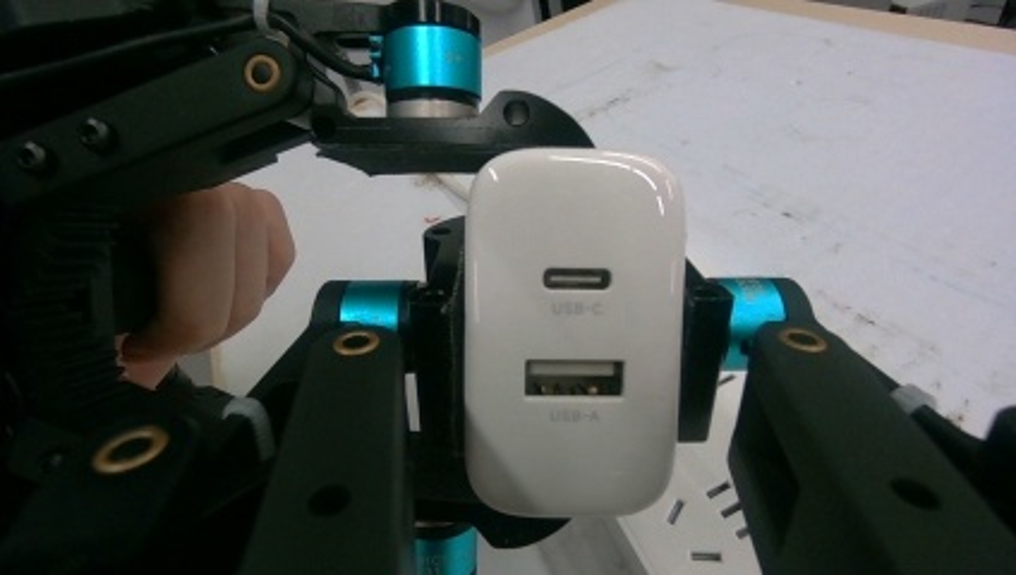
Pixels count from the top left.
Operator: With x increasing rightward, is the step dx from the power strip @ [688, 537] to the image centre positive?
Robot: no
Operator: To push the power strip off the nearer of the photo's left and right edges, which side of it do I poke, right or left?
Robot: left
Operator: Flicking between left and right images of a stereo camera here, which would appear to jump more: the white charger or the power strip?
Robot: the white charger
